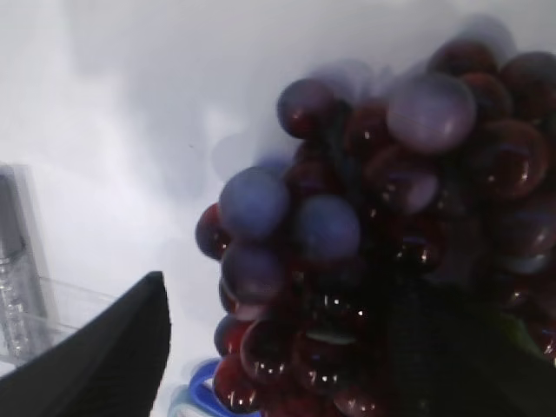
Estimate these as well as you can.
Q: Out of point (261,234) and point (149,69), which one is the farther away?
A: Point (149,69).
Q: what depth is point (108,318) at
(Unit: millimetres) Roughly is fine. Don't use digits.
A: Ninety-one millimetres.
Q: How far from the camera would you say point (186,203) is? (Unit: millimetres) Roughly is fine. Don't use digits.
A: One hundred fifty-nine millimetres.
Q: Please tell me whether point (120,343) or point (8,122) is farther from the camera.
A: Point (8,122).
Q: Please give distance of point (261,234) from point (149,69). (Unit: millimetres) Roughly is fine. Don't use digits.
A: Seventy-two millimetres.
Q: Distance of point (323,369) from the lens? (Unit: millimetres) Roughly is fine. Don't use digits.
A: One hundred thirteen millimetres.
Q: Taking depth into account, what's the distance between point (186,203) and point (8,122)? (Unit: millimetres) Roughly is fine. Don't use digits.
A: Sixty-nine millimetres.
